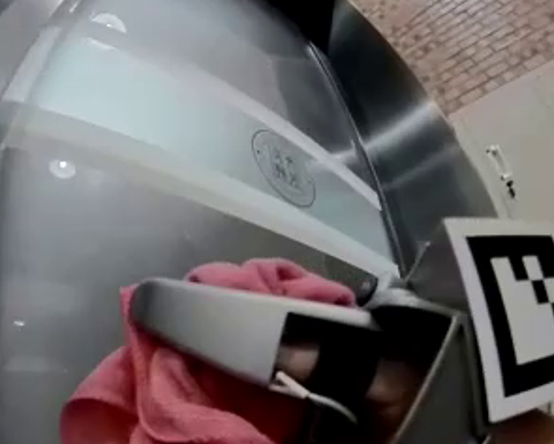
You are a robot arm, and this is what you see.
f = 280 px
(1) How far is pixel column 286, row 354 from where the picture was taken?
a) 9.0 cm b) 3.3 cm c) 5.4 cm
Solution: a)
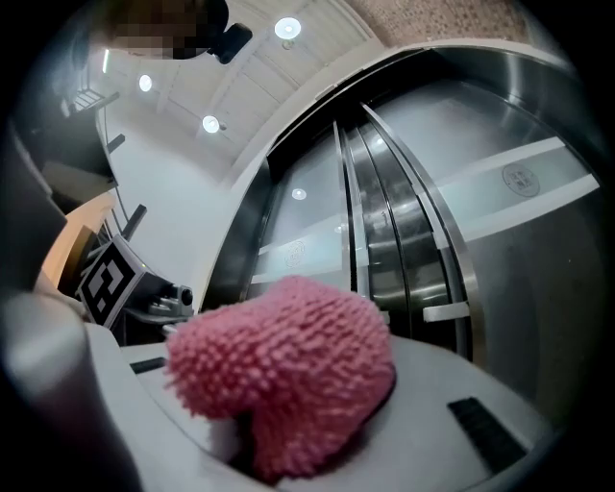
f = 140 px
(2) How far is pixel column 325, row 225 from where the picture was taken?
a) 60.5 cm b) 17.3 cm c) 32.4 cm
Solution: a)
